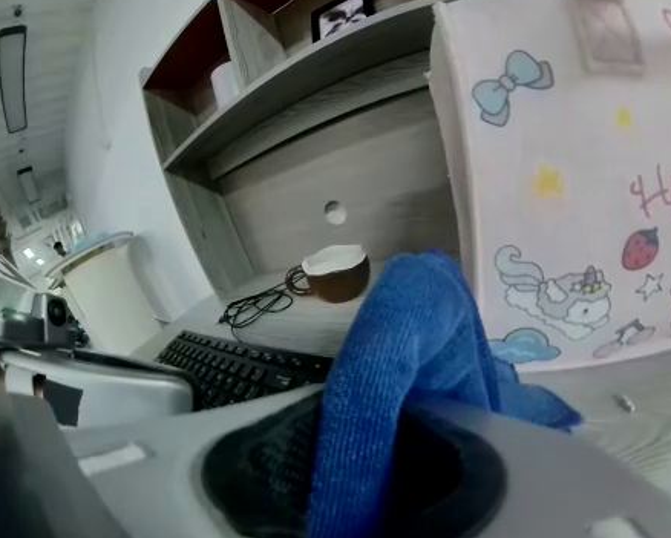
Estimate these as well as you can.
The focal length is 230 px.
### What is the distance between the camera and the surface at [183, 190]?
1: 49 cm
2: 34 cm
1

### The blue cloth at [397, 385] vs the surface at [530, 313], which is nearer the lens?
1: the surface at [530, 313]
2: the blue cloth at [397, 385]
2

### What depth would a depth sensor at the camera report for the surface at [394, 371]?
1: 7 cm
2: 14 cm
1

